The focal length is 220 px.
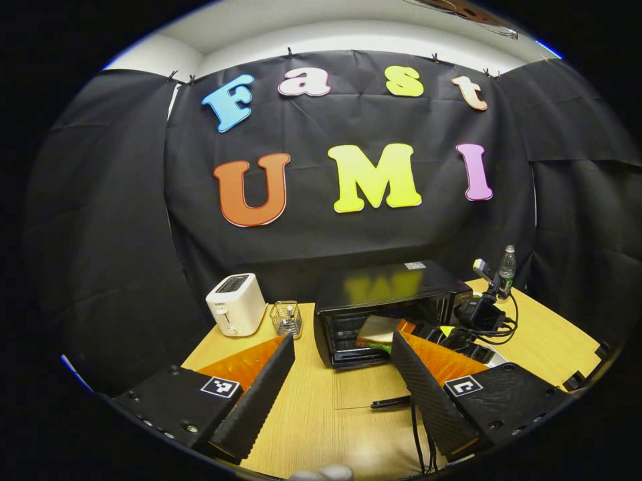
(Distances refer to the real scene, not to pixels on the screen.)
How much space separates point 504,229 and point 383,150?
0.67 metres

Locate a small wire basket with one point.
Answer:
[286,318]

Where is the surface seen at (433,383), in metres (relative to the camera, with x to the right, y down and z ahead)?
(0.049, 0.075, 0.066)

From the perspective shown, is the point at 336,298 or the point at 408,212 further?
the point at 408,212

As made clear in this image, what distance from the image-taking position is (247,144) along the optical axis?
2.242ft

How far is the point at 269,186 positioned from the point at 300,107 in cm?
37.2

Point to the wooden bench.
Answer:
(320, 414)

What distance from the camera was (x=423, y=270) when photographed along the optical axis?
1.521 ft

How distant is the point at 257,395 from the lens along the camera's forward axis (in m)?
0.07

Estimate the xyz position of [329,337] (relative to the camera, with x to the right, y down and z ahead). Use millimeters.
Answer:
(12, 218, 382)

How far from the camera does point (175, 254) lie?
2.270 ft

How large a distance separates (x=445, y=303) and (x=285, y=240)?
1.779 ft

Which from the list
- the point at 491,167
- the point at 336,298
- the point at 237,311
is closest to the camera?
the point at 336,298

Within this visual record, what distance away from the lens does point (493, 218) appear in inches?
27.05

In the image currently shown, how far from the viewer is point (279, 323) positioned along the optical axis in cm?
55.5

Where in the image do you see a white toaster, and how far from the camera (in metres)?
(236, 304), 0.503 metres

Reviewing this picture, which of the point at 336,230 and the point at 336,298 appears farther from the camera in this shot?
the point at 336,230

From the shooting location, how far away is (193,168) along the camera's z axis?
0.69 meters

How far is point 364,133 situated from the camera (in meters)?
0.68

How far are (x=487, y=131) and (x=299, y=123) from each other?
2.659 feet

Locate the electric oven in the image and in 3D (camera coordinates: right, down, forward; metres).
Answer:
(388, 301), at (0.118, 0.125, 0.353)
